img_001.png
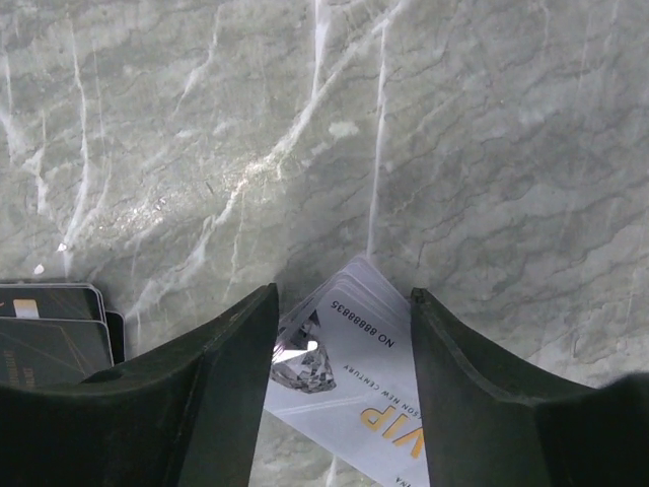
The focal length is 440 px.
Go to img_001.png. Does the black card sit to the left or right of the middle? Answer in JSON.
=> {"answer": "left"}
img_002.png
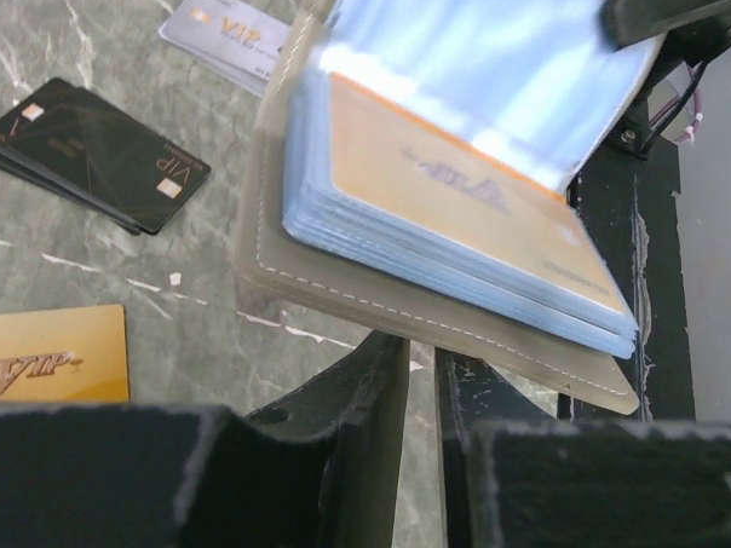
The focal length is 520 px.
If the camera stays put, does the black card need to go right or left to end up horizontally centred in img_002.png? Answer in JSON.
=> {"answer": "right"}
